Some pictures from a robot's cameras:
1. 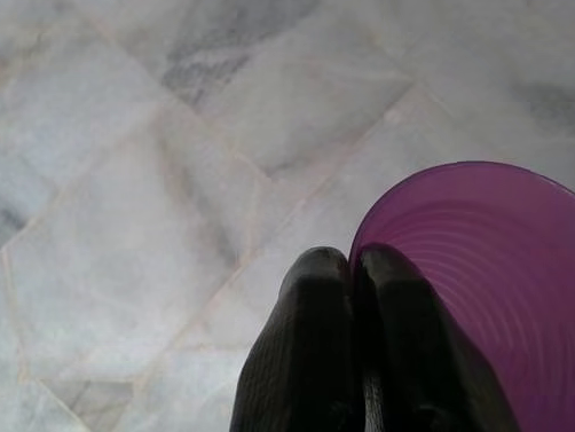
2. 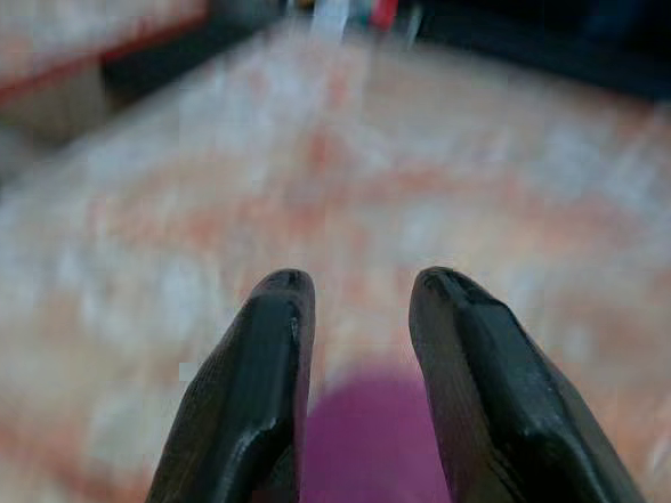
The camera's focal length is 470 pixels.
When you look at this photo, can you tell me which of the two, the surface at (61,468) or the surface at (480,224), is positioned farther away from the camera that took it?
the surface at (480,224)
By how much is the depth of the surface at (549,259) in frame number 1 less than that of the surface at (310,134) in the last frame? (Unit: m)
0.367 meters
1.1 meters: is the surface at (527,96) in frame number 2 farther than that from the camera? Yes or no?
no
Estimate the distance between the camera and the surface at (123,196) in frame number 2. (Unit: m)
approximately 0.358 meters
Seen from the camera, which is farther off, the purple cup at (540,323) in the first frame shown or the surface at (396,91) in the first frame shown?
the surface at (396,91) in the first frame shown
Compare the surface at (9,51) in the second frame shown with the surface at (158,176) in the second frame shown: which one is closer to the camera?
the surface at (158,176) in the second frame shown
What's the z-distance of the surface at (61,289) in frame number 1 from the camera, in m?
approximately 0.742 meters
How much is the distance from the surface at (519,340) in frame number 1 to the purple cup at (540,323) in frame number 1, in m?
approximately 0.007 meters
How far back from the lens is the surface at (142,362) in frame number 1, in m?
approximately 0.715 meters
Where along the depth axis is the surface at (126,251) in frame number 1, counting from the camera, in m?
approximately 0.732 meters
